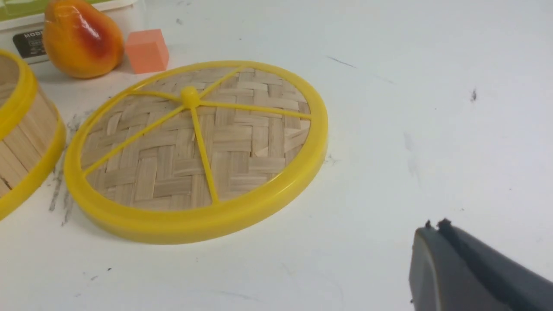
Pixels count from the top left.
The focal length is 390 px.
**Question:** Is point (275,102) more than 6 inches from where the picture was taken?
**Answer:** Yes

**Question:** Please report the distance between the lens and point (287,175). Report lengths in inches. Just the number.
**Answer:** 11.3

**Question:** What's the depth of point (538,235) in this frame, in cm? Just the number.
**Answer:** 24.9

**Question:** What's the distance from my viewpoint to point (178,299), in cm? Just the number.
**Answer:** 24.8

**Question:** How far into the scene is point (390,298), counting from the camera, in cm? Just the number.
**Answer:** 23.1

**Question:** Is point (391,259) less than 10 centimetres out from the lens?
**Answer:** No

